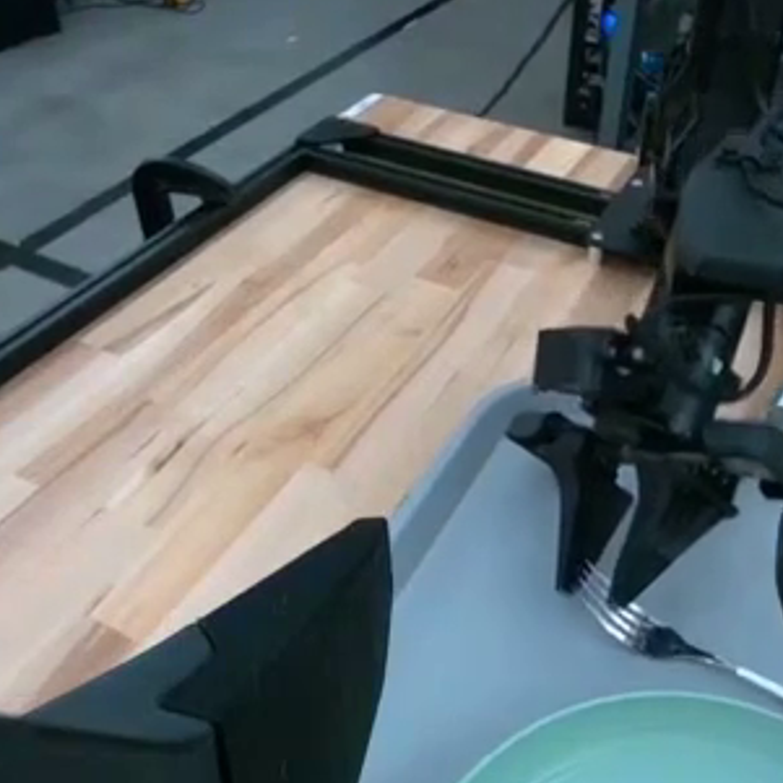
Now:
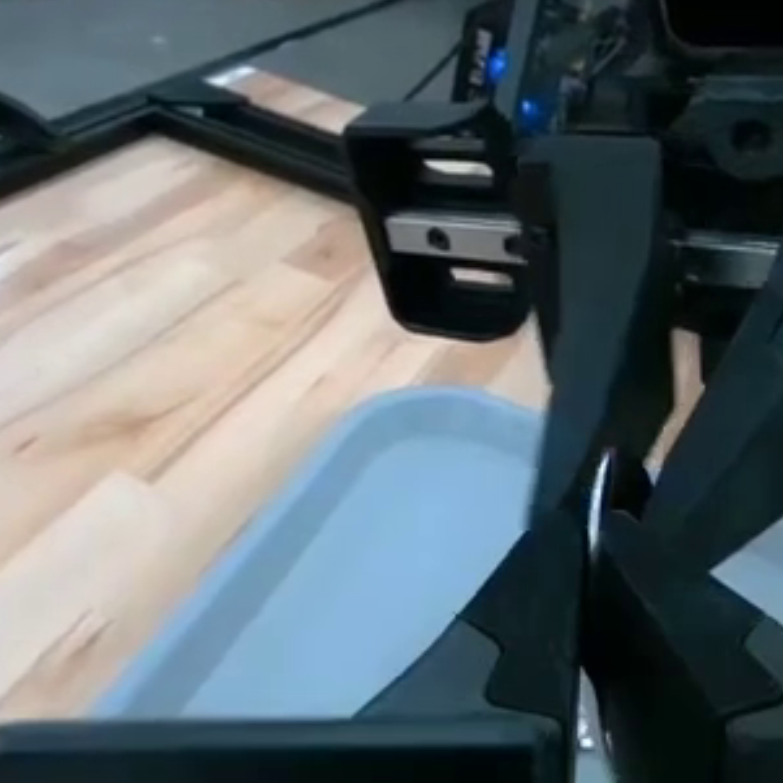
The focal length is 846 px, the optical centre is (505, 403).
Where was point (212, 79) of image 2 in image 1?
[346, 111]
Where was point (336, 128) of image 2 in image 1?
[454, 145]
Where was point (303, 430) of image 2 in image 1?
[441, 420]
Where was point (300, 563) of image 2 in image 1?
[445, 525]
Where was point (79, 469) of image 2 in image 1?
[280, 463]
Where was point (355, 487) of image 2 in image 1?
[484, 464]
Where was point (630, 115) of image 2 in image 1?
moved
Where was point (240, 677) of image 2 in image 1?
[407, 610]
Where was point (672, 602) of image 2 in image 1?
on the gripper
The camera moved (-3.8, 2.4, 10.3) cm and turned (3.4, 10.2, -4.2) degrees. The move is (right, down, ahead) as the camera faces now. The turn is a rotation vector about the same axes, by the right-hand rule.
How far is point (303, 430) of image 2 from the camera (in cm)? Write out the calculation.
Same point in image 1: (441, 420)
Lens distortion: small
With the camera's turn undone = (441, 420) rotated by (-3.4, -10.2, 4.2) degrees = (282, 461)
Disparity in y = 461 − 430 = 31 px
Pixels from centre = 461 − 403 = 58 px
Depth = (focal length × move down − pixels from centre × move ahead) ÷ disparity = (846 × 2.4 − 58 × 10.3) ÷ 31 = (2030.4 − 597.4) ÷ 31 = 1433 ÷ 31 = 46.2 cm
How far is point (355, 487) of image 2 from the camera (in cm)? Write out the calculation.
Same point in image 1: (484, 464)
Lens distortion: small
With the camera's turn undone = (484, 464) rotated by (-3.4, -10.2, 4.2) degrees = (324, 509)
Disparity in x = 324 − 355 = -31 px
Pixels from centre = 324 − 505 = -181 px
Depth = (focal length × move right − pixels from centre × move ahead) ÷ disparity = (846 × (-3.8) − (-181) × 10.3) ÷ (-31) = (-3214.8 − (-1864.3)) ÷ (-31) = -1350.5 ÷ (-31) = 43.6 cm
